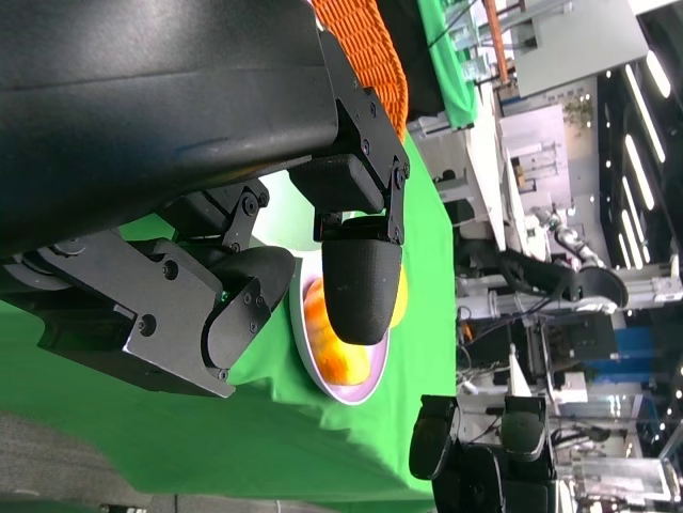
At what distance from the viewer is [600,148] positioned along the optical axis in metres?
4.28

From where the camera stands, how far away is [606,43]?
49.37 inches

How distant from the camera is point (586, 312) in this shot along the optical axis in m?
3.28

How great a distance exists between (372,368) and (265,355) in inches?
6.69

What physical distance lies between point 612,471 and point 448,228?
1.23 m

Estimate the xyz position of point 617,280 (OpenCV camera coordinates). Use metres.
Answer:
(1.212, 0.105, 1.875)

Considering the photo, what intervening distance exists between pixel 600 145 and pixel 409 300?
4551mm

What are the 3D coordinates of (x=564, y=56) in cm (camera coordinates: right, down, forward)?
(67.4, -63.0, 129.8)

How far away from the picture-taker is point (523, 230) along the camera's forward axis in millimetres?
2694

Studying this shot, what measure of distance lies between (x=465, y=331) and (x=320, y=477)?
2705 mm

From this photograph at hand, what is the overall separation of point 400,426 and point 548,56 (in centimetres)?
128.9

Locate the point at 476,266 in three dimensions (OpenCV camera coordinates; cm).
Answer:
(62.4, 4.5, 205.3)

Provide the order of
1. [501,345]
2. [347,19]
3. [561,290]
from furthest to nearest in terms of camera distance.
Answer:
[501,345] > [561,290] > [347,19]

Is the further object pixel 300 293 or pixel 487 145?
pixel 487 145

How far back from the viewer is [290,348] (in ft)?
1.24

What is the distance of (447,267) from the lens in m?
0.90

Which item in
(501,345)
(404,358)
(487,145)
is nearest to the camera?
(404,358)

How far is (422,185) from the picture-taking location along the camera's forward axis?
81.0cm

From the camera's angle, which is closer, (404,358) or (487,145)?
(404,358)

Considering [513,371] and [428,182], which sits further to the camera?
[513,371]

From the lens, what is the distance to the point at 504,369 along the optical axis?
3.25 metres

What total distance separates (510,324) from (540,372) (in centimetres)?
47.4

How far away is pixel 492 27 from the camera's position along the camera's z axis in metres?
1.06
